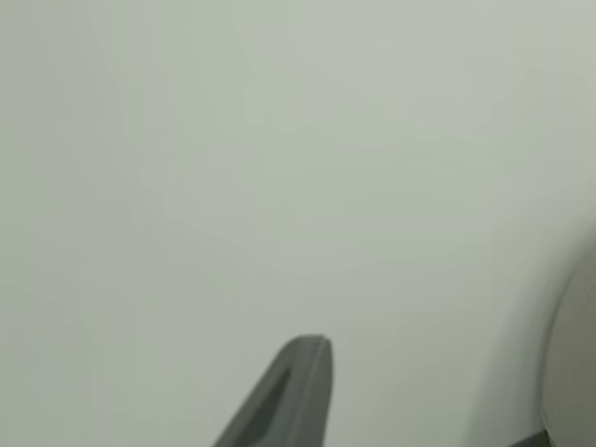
the surface at <464, 158> camera distance (cm): 53.8
the surface at <378, 72> camera distance (cm): 48.4
line length the surface at <422, 367> to the surface at <333, 312> (cm): 11.3
the surface at <480, 288> depth value (cm): 59.9
lens-to-surface at <419, 157> distance (cm): 52.2
the surface at <503, 166> depth (cm): 55.6
the surface at <422, 367> camera range (cm): 61.1
